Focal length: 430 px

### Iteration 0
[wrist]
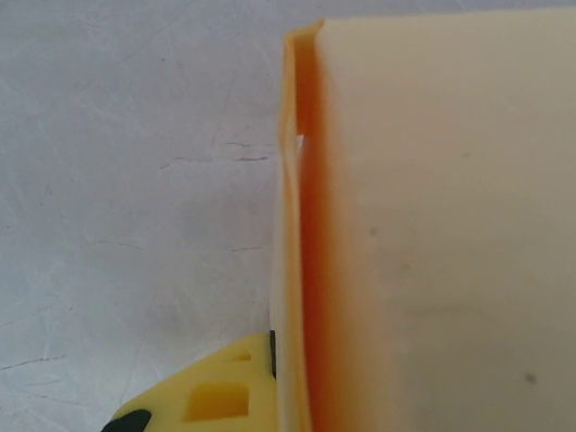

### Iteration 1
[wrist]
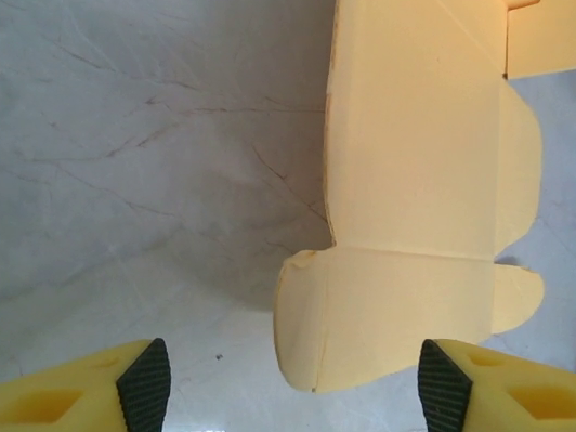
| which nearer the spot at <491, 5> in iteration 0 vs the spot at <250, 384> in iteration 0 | the spot at <250, 384> in iteration 0 |
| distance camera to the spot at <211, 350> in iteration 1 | 13.0 centimetres |
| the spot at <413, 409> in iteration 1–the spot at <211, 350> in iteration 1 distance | 10.6 centimetres |
